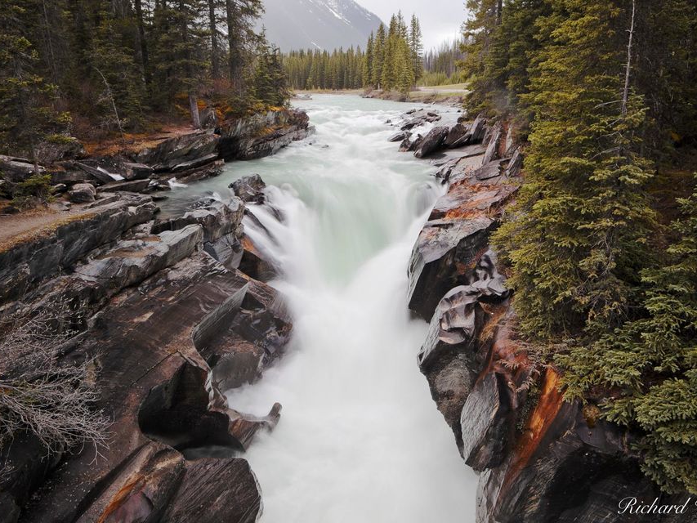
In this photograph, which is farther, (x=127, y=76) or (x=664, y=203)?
(x=127, y=76)

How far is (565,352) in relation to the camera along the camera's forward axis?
25.6 feet

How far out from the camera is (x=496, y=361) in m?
8.60

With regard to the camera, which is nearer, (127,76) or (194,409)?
(194,409)

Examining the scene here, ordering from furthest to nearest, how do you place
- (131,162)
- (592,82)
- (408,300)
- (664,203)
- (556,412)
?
1. (131,162)
2. (408,300)
3. (664,203)
4. (592,82)
5. (556,412)

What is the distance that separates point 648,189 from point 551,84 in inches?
170

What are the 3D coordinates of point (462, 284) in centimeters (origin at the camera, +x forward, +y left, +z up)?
(1238, -386, -79)

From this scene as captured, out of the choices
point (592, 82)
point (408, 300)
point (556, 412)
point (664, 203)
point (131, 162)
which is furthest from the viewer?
point (131, 162)

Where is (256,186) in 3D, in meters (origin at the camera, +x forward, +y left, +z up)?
(19.91, 4.90, 4.00)

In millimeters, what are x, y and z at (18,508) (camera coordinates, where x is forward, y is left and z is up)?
(6693, 5823, -4370)

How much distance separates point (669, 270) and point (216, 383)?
479 inches

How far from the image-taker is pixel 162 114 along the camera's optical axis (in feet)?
88.9

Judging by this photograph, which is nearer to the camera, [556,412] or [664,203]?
[556,412]

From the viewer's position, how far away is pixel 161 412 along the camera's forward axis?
968 centimetres

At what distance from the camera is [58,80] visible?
23291 mm

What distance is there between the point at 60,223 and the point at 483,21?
1102 inches

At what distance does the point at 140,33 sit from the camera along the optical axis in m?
27.5

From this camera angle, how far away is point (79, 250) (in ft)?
36.4

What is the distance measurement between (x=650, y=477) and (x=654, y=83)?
32.8 feet

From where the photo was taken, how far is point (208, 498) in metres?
8.45

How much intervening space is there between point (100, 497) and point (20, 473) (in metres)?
1.42

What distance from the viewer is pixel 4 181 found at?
1373cm

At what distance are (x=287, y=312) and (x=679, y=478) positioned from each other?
1188cm
